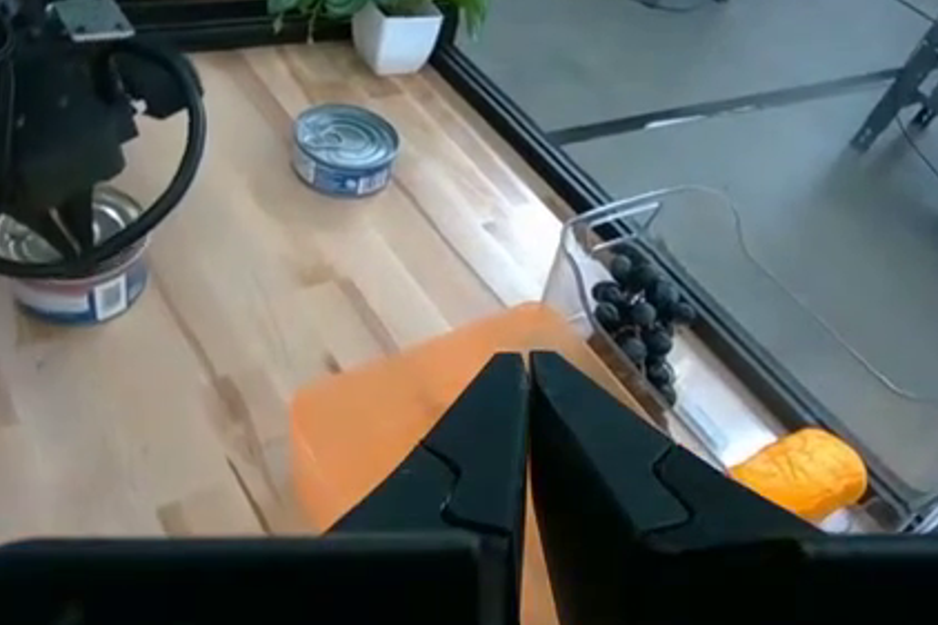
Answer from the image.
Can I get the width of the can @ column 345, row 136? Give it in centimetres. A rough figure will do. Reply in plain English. Maybe 8 cm.
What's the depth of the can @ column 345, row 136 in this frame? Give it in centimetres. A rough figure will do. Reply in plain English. Looks like 59 cm.
